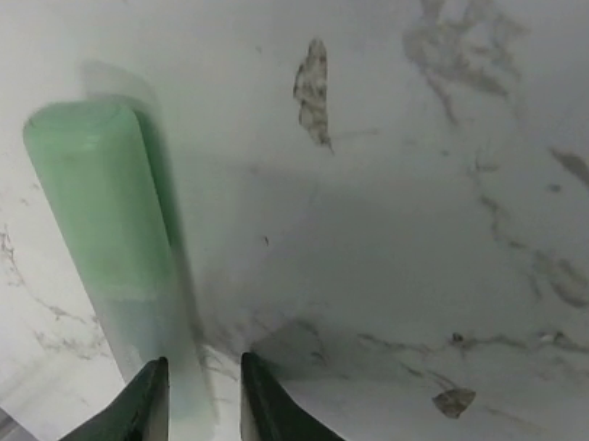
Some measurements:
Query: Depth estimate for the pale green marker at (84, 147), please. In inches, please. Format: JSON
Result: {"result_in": 4.3}
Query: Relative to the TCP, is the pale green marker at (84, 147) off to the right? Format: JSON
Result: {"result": false}
